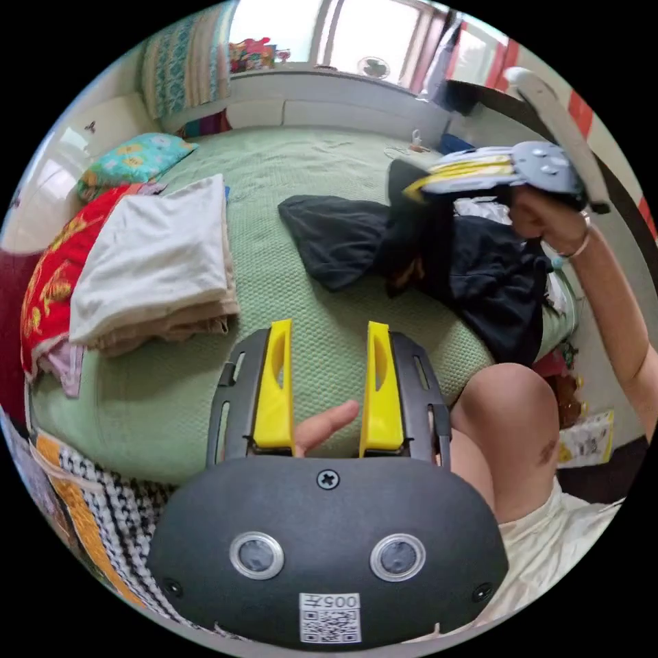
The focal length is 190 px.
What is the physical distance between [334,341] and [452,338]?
209 millimetres

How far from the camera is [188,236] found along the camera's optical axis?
0.203 meters

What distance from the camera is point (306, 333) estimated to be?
27.3cm

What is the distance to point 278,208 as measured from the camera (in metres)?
0.342

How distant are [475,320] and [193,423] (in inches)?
19.16

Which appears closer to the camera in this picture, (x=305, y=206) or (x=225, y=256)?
(x=225, y=256)

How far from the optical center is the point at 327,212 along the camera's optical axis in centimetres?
34.4

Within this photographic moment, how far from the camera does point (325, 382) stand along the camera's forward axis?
254mm

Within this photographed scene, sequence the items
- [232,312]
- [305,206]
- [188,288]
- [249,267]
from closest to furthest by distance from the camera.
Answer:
1. [188,288]
2. [232,312]
3. [249,267]
4. [305,206]

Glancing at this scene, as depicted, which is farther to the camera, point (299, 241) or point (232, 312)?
point (299, 241)

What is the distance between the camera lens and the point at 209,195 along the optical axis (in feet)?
0.883

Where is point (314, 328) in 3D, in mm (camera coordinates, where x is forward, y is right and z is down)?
(278, -26, -7)

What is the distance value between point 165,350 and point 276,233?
0.917ft

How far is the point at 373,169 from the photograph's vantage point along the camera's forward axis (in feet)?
1.793

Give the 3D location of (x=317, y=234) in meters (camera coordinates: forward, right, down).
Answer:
(0.324, -0.028, -0.181)

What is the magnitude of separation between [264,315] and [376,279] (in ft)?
0.639

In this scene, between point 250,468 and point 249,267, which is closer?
point 250,468

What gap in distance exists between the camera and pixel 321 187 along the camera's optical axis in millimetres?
425

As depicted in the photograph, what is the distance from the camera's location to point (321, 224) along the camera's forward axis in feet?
1.078

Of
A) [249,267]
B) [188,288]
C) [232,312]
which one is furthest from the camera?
[249,267]

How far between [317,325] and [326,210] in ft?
0.821

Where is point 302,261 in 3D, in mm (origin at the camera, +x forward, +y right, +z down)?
(312, -50, -122)

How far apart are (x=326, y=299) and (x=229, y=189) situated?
1.486ft
